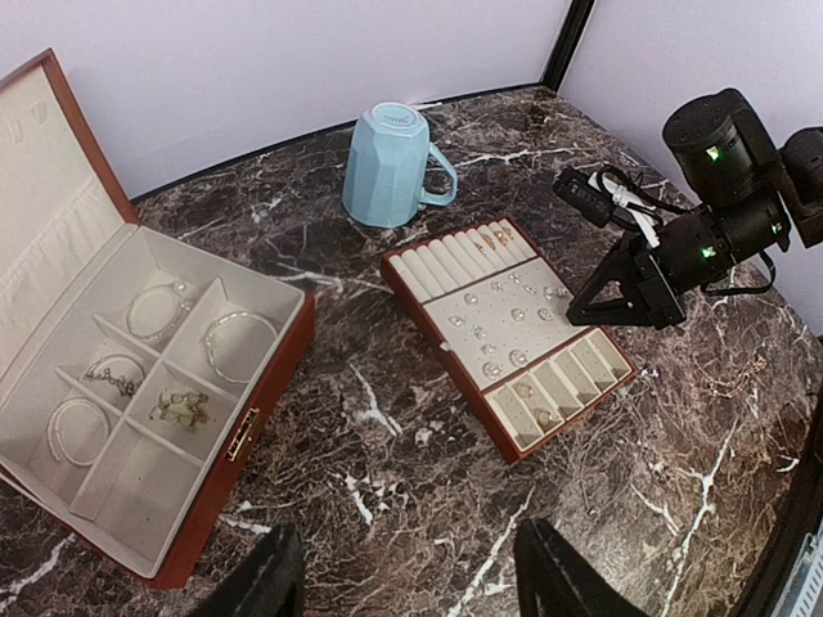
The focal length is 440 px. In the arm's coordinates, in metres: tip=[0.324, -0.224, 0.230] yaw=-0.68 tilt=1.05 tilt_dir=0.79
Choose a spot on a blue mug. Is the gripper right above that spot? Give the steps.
Blue mug: at (383, 193)
Where the gripper would land: (354, 571)
Gap right in the picture ≈ 0.008 m
Gap up in the picture ≈ 0.322 m
Picture right, in the arm's axes = (cos(yaw), sin(yaw)) = (cos(-0.68), sin(-0.68)) = (0.778, -0.629)
Picture up, in the arm's axes = (-sin(yaw), cos(yaw)) = (0.629, 0.778)
Move = gap right × picture right + gap up × picture up = 0.008 × (0.778, -0.629) + 0.322 × (0.629, 0.778) = (0.209, 0.245) m
Target = tip + move = (0.324, -0.224) + (0.209, 0.245) = (0.533, 0.021) m
Distance to move = √(0.209² + 0.245²) = 0.322 m
Lined up (within 0.02 m)? 0.322 ≥ 0.02, so no
